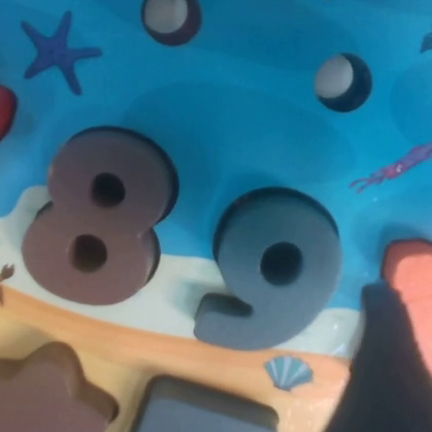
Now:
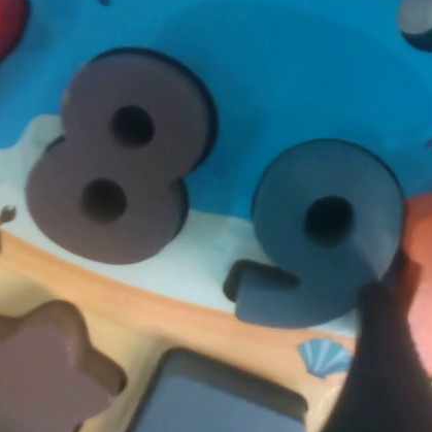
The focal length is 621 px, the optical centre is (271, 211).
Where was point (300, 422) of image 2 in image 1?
[273, 431]
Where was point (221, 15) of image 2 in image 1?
[173, 96]
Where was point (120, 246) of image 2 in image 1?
[103, 290]
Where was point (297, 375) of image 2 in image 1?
[266, 390]
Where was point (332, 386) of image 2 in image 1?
[297, 397]
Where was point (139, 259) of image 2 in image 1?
[121, 300]
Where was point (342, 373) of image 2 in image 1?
[306, 385]
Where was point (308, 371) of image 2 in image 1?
[275, 386]
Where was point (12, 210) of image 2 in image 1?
[11, 268]
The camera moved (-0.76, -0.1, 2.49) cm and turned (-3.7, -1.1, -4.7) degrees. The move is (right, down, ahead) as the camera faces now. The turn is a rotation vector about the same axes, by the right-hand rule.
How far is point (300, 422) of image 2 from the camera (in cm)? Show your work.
Match in image 1: (273, 431)
Lens distortion: small
Without the rotation = (273, 431) rotated by (3.7, 1.1, 4.7) degrees = (269, 387)
Parallax in y = 387 - 422 = -35 px
Pixels from centre = 387 - 211 = 176 px
Depth = (focal length * move down - pixels from centre * move ahead) / parallax = (621 * (-0.1) - 176 * 2.49) / (-35) = (-62.1 - 438.24) / (-35) = -500.34 / (-35) = 14.3 cm
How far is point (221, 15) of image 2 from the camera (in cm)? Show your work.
Match in image 1: (173, 96)
Lens distortion: small
Without the rotation = (173, 96) rotated by (3.7, 1.1, 4.7) degrees = (195, 47)
Parallax in y = 47 - 15 = 32 px
Pixels from centre = 47 - 211 = -164 px
Depth = (focal length * move down - pixels from centre * move ahead) / parallax = (621 * (-0.1) - (-164) * 2.49) / 32 = (-62.1 - (-408.36)) / 32 = 346.26 / 32 = 10.8 cm
